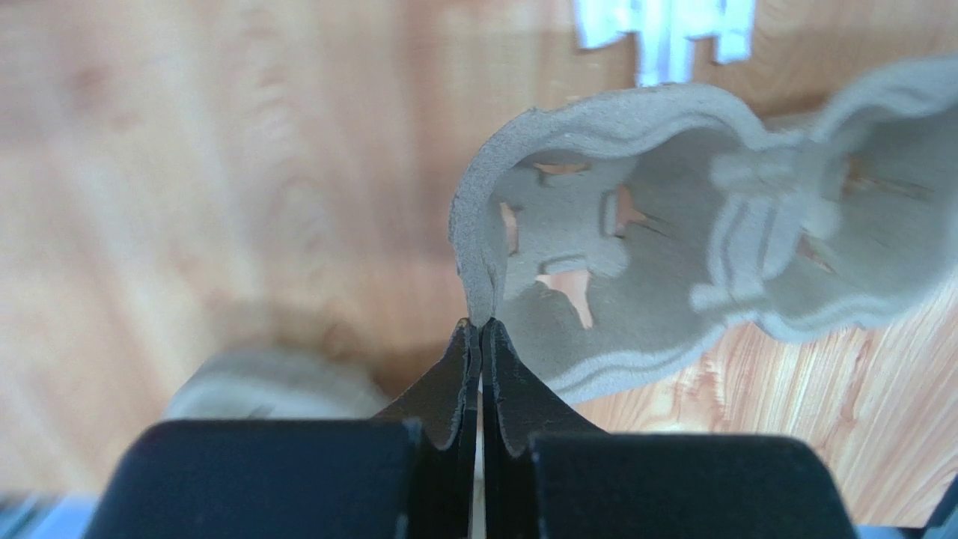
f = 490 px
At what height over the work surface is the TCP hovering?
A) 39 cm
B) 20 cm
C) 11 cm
C) 11 cm
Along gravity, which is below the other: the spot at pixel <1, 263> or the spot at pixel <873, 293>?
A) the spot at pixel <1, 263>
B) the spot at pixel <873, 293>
A) the spot at pixel <1, 263>
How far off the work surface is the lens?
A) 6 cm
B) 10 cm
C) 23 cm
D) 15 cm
C) 23 cm
